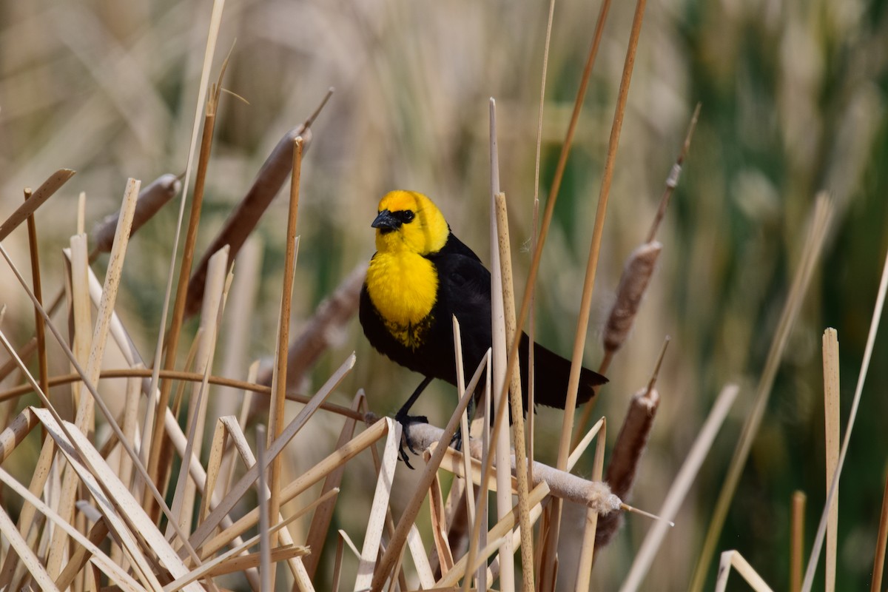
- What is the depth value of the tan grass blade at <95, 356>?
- 951 mm
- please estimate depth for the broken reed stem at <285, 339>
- 894 mm
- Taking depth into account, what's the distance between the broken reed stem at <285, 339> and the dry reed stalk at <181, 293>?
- 119 mm
